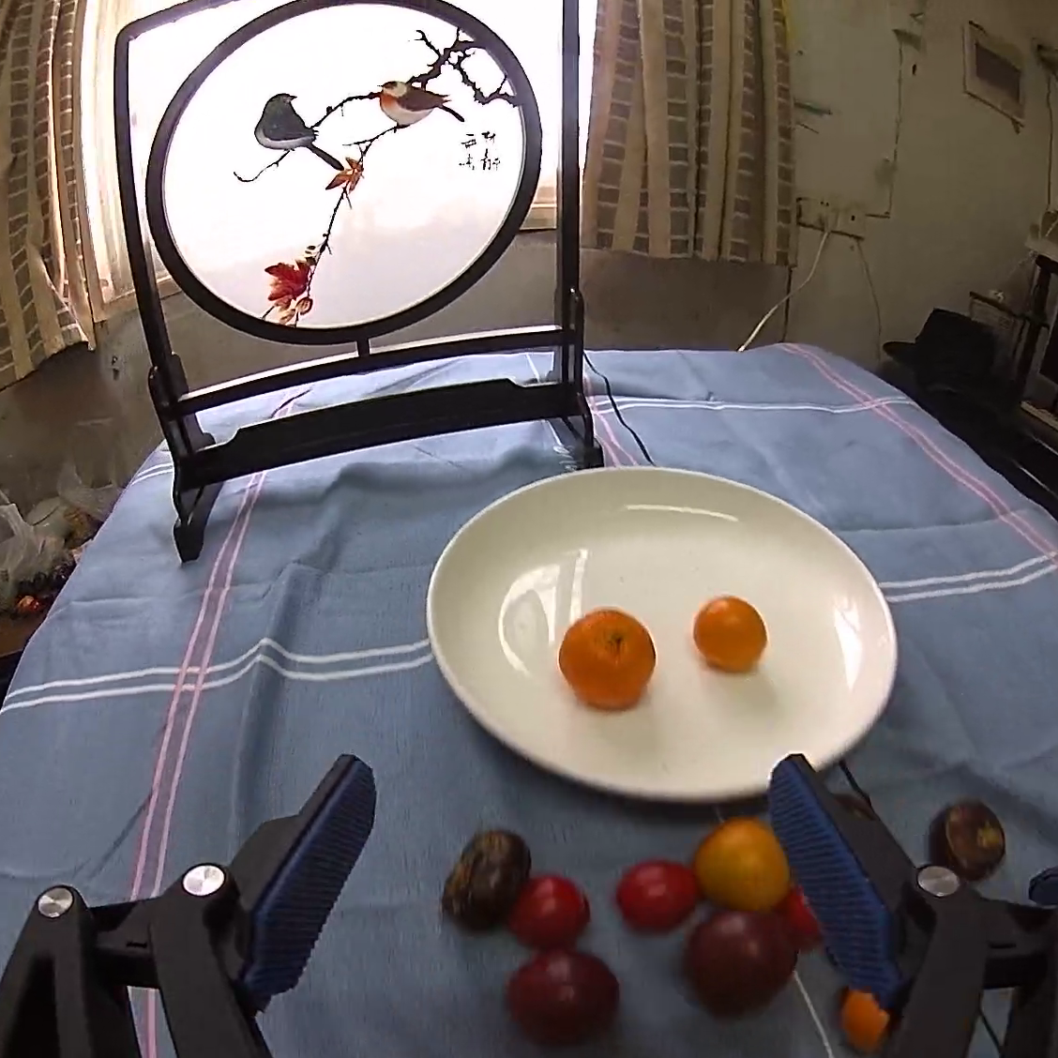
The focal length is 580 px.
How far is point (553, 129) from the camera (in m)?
0.328
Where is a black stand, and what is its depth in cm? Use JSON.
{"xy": [353, 278], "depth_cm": 35.9}
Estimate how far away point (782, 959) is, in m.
0.165
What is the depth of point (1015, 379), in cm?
114.4
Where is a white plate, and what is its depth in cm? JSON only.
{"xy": [766, 531], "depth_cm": 37.0}
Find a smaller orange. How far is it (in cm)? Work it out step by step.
Location: (731, 634)
Endpoints: (730, 596), (730, 673)
Span in pixels = 673 - 596 = 77 px
Real span: about 4.0 cm
Depth = focal length * real span / span in pixels = 580 * 4.0 / 77 = 30.1 cm
